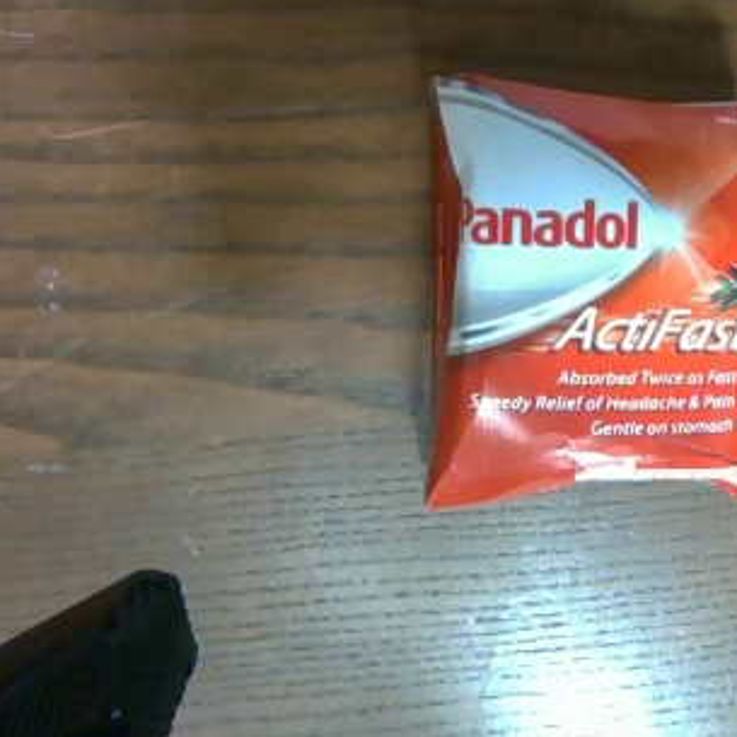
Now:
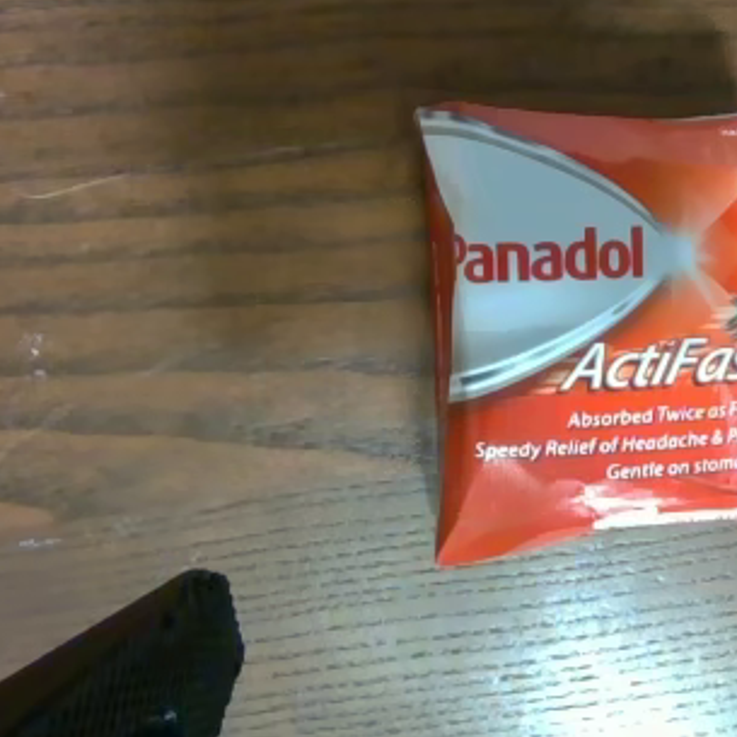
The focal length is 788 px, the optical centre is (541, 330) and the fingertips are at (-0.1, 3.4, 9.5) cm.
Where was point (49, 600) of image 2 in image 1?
[53, 523]
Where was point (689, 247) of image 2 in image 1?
[680, 224]
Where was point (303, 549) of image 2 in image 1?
[296, 489]
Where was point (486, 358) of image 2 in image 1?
[486, 315]
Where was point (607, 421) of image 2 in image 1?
[594, 381]
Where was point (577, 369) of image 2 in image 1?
[569, 330]
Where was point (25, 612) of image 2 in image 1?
[29, 533]
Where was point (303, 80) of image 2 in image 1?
[323, 42]
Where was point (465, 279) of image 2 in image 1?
[470, 240]
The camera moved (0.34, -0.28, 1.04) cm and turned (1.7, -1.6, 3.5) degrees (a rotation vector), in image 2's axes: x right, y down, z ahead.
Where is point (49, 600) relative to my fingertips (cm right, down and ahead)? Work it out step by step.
In image 1: (53, 523)
Lens distortion: small
Corrected for the turn = (53, 523) rotated by (-1.7, 1.6, -3.5) degrees = (92, 573)
Disparity in x = 92 − 49 = 43 px
Pixels from centre = 92 − 541 = -449 px
Depth = (focal length × move right − pixels from centre × move ahead) ÷ disparity = (788 × 0.34 − (-449) × 1.04) ÷ 43 = (267.92 − (-466.96)) ÷ 43 = 734.88 ÷ 43 = 17.1 cm
Right of the camera = (x − centre x) × depth ÷ focal length = (49 − 541) × 17.1 ÷ 788 = -10.7 cm
Down from the camera = (y − centre y) × depth ÷ focal length = (600 − 330) × 17.1 ÷ 788 = 5.9 cm
Offset = (right, down, depth) − fingertips = (-10.7, 5.9, 17.1) − (-0.1, 3.4, 9.5) = (-10.6, 2.5, 7.6) cm
Between the fingers? no
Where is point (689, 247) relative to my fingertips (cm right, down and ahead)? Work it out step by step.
In image 1: (680, 224)
Lens distortion: small
Corrected for the turn = (680, 224) rotated by (-1.7, 1.6, -3.5) degrees = (696, 238)
Disparity in y = 238 − 247 = -9 px, too small to triangulate
Estimated depth ≈ 14.1 cm
Right of the camera = (x − centre x) × depth ÷ focal length = (689 − 541) × 14.1 ÷ 788 = 2.6 cm
Down from the camera = (y − centre y) × depth ÷ focal length = (247 − 330) × 14.1 ÷ 788 = -1.5 cm
Offset = (right, down, depth) − fingertips = (2.6, -1.5, 14.1) − (-0.1, 3.4, 9.5) = (2.7, -4.9, 4.6) cm
Between the fingers? no
